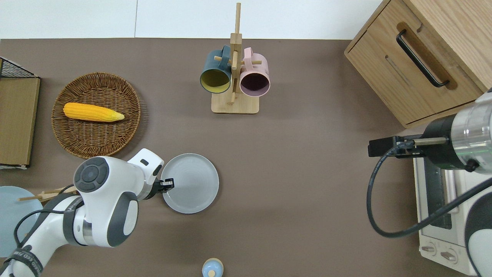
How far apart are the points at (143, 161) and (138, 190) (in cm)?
7.7
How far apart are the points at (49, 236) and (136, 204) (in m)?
0.159
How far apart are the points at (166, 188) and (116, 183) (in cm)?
26.5
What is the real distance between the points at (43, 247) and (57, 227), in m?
0.038
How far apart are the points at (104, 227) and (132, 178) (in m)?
0.108
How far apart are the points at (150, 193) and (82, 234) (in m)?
0.197
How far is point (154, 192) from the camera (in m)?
0.701
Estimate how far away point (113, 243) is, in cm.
51.8
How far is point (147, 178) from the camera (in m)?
0.632
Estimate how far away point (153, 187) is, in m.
0.687
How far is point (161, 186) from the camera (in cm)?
73.0
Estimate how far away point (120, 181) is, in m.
0.530
